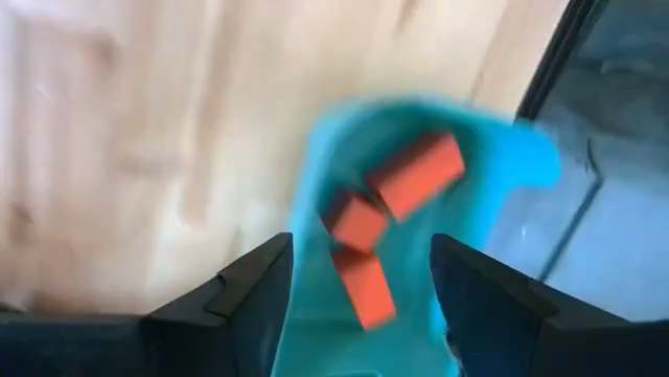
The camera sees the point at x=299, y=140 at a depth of 23 cm.
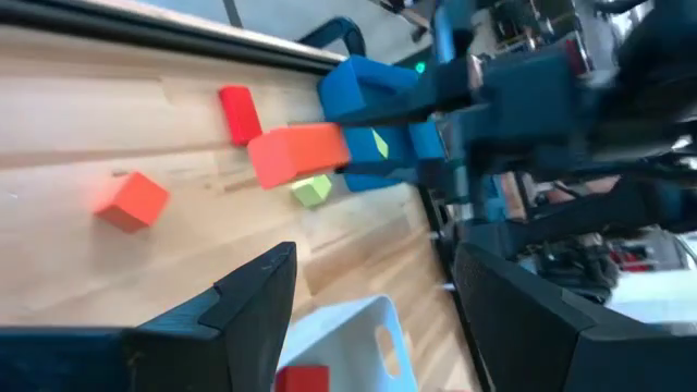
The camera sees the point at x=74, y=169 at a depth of 25 cm.
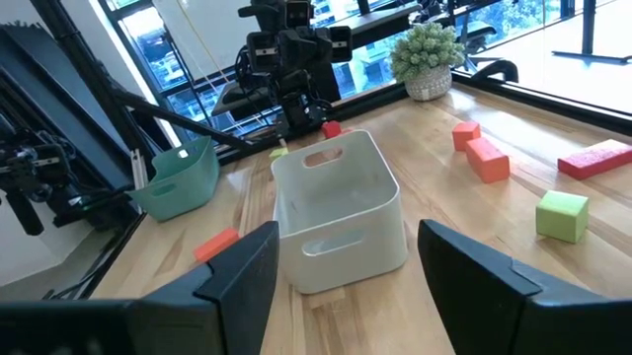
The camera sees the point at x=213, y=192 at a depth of 62 cm.
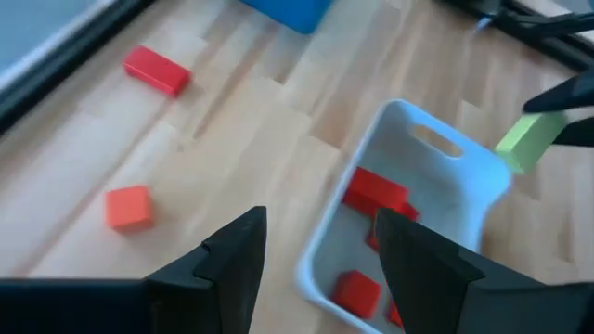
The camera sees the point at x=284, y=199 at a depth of 30 cm.
